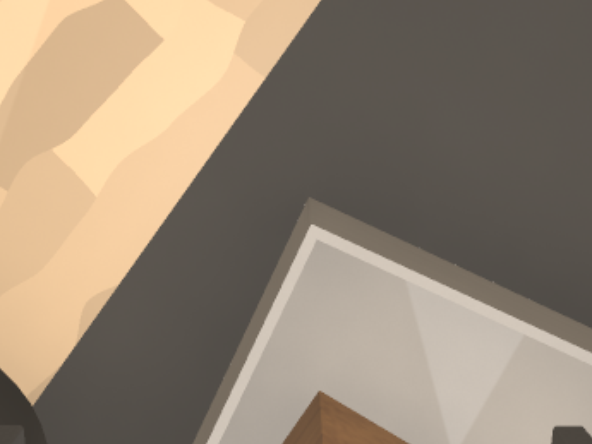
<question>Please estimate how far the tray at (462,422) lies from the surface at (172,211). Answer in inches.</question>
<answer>4.4 inches</answer>
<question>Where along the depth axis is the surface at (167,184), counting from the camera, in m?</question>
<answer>0.209 metres</answer>
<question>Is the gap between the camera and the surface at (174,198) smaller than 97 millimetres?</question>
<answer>No</answer>
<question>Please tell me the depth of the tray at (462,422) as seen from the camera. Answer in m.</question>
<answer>0.219 metres</answer>
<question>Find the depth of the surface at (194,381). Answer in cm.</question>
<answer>22.0 centimetres</answer>
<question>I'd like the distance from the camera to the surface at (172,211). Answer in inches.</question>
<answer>8.3 inches</answer>
